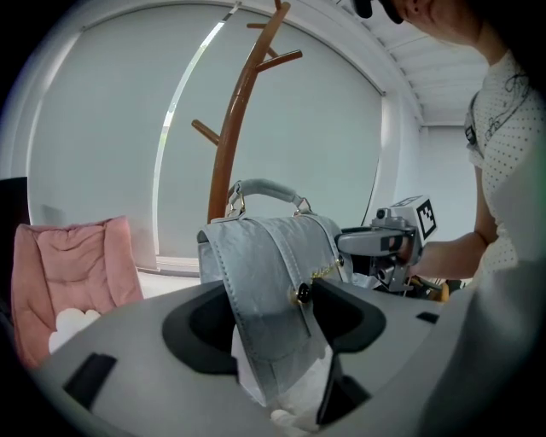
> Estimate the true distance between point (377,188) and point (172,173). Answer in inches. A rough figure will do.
66 inches
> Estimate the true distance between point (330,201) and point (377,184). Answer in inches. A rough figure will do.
27 inches
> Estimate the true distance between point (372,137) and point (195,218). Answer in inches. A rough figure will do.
65 inches
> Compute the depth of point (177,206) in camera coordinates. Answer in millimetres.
572 millimetres
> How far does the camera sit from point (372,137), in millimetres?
986 millimetres
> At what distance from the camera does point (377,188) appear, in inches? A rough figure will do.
44 inches
